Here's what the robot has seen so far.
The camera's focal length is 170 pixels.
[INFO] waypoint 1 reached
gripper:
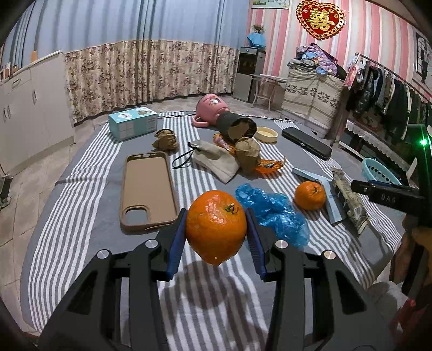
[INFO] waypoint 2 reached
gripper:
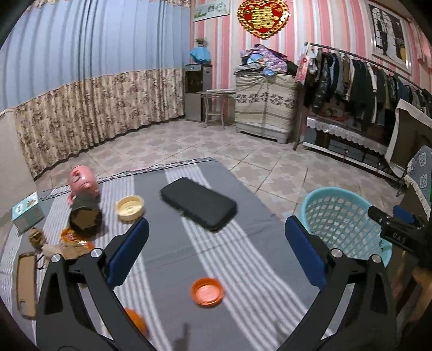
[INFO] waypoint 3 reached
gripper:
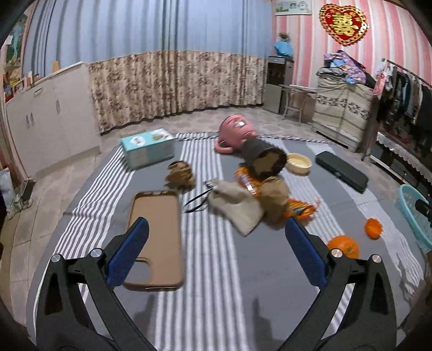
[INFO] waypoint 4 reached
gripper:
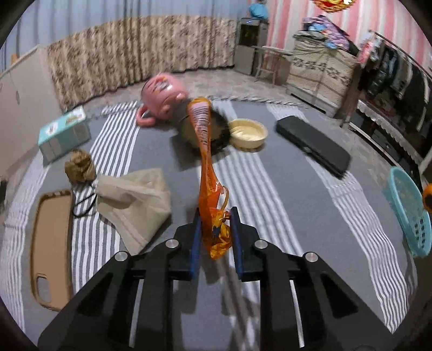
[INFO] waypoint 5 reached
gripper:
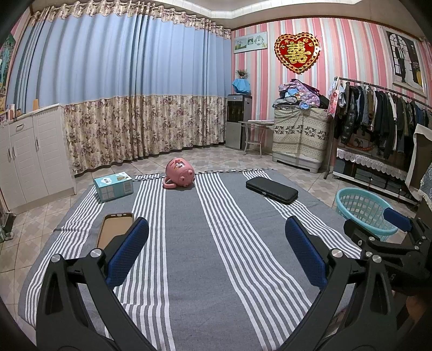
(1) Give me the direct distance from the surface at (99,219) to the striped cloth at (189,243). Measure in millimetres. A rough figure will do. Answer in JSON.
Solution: {"answer_mm": 225}
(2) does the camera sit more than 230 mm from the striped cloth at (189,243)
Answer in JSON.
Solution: {"answer": true}
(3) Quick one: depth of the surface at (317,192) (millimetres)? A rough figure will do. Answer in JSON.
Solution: {"answer_mm": 1495}
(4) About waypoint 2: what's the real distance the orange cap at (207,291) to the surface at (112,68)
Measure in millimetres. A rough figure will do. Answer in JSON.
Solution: {"answer_mm": 2578}
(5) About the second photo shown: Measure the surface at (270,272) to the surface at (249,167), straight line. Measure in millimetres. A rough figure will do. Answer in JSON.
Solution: {"answer_mm": 1282}
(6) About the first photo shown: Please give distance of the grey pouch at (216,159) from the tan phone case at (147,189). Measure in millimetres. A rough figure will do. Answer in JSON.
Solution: {"answer_mm": 124}
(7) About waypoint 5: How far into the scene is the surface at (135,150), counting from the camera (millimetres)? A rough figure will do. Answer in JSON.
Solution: {"answer_mm": 2256}
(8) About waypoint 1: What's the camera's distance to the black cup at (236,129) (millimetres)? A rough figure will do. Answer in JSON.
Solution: {"answer_mm": 350}
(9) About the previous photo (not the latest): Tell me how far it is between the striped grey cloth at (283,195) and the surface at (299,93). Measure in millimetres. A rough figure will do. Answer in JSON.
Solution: {"answer_mm": 2146}
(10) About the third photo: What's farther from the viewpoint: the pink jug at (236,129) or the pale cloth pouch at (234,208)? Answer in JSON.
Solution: {"answer": "pink jug"}
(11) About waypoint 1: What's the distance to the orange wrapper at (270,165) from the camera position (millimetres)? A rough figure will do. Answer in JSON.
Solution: {"answer_mm": 289}
